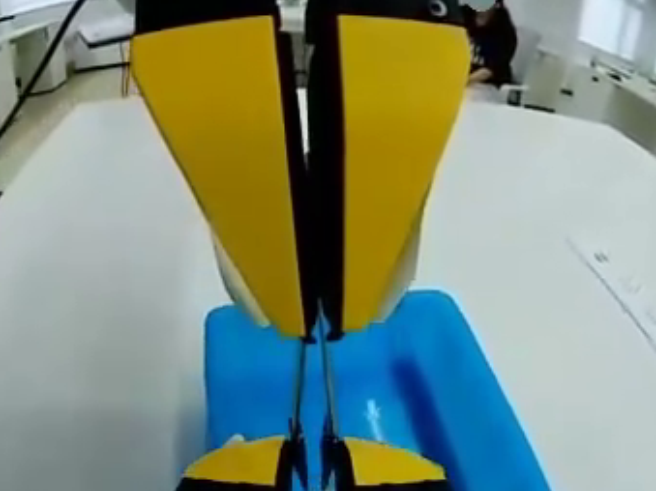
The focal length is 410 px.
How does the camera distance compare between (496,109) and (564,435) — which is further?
(496,109)

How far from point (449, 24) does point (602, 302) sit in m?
0.328

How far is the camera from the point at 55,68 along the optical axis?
122.36 inches

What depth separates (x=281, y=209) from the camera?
0.176 feet

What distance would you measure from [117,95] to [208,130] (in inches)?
143.84

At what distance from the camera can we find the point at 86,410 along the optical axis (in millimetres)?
177

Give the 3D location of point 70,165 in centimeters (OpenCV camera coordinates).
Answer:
(-29.0, -9.3, 39.2)

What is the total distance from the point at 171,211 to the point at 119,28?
0.508m

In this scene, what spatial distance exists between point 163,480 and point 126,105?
0.577m

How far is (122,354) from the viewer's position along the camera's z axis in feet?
0.691

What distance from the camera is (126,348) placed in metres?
0.215

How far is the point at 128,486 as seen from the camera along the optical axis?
14.9 centimetres

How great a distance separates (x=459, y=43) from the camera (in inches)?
2.10

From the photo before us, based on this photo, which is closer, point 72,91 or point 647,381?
point 647,381

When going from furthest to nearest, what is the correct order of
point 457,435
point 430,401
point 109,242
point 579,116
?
point 579,116, point 109,242, point 430,401, point 457,435

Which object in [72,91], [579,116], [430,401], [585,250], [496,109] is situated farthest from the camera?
[72,91]

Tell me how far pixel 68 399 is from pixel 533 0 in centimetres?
441.6

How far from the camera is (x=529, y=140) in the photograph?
23.37 inches

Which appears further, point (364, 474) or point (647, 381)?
point (647, 381)

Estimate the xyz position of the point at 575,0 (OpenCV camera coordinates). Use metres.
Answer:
(2.630, -2.606, 3.175)

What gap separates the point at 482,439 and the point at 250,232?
0.509ft

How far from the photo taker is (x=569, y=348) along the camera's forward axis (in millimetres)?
246

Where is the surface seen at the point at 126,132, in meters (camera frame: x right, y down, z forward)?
(-0.258, -0.147, 0.469)
